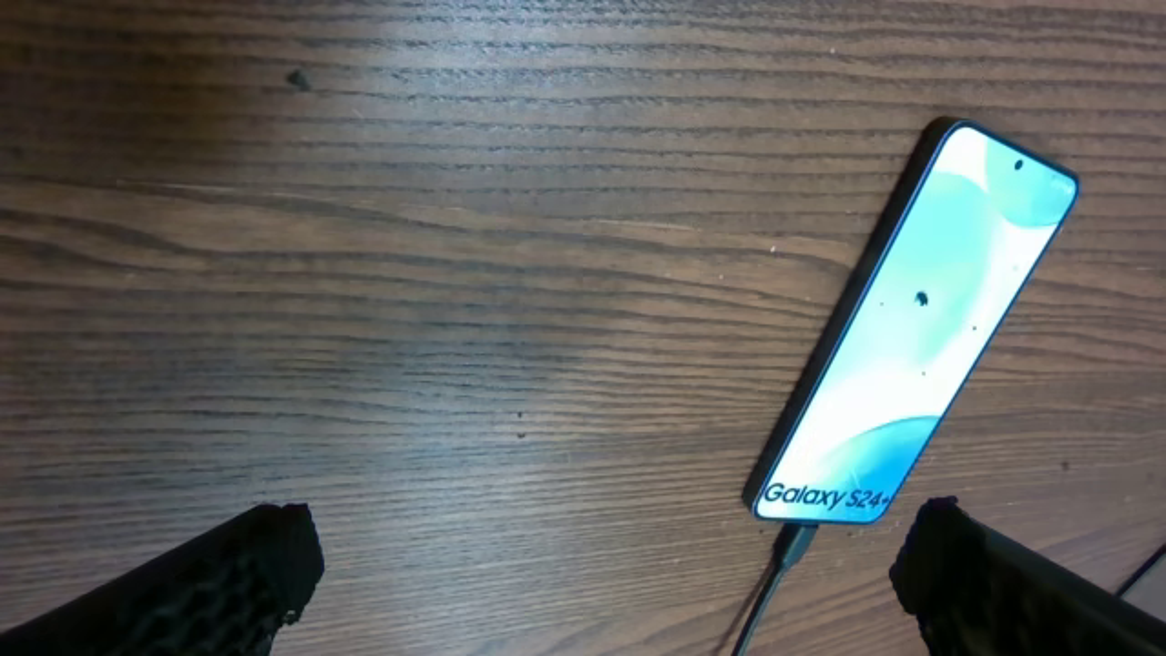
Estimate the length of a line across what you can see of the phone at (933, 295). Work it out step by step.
Actual size ≈ 15.5 cm
Edge pixels: (820, 522), (1010, 144)
Size in the image = √((1010 − 820)² + (522 − 144)²) = 423 px
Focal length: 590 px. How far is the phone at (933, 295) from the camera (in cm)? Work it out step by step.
Depth = focal length × actual size / size in the image = 590 × 15.5 / 423 = 21.6 cm
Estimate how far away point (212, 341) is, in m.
0.144
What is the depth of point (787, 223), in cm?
18.6
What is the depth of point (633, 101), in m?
0.153
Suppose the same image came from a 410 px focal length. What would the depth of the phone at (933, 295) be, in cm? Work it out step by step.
Depth = focal length × actual size / size in the image = 410 × 15.5 / 423 = 15.0 cm
